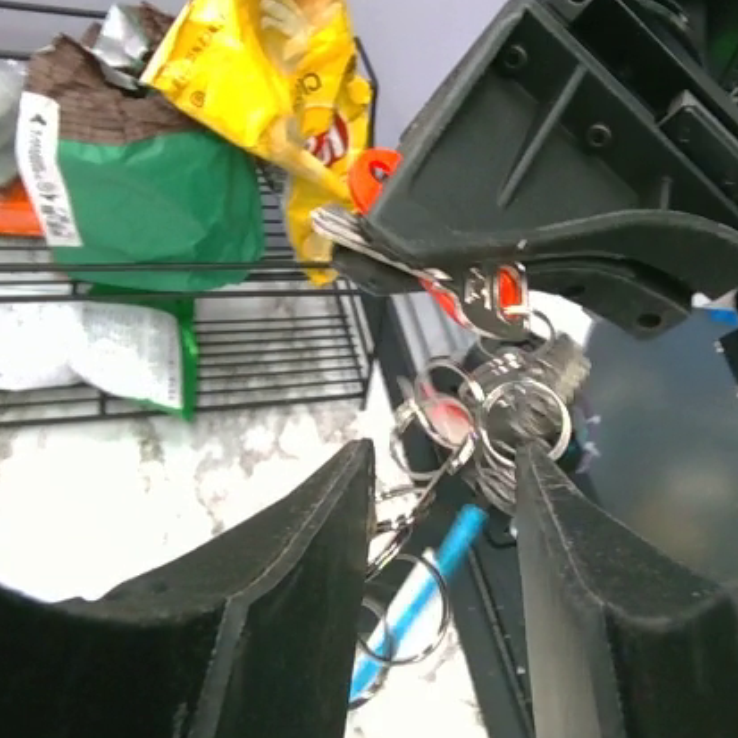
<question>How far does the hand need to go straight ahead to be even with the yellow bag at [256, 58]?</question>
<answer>Around 0.326 m</answer>
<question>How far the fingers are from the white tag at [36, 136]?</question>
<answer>Around 0.353 m</answer>
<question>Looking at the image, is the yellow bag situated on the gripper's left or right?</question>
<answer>Left</answer>
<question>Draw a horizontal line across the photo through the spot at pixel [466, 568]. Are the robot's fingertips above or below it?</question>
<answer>Above</answer>
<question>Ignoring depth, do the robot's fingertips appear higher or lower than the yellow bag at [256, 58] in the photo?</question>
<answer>Lower</answer>
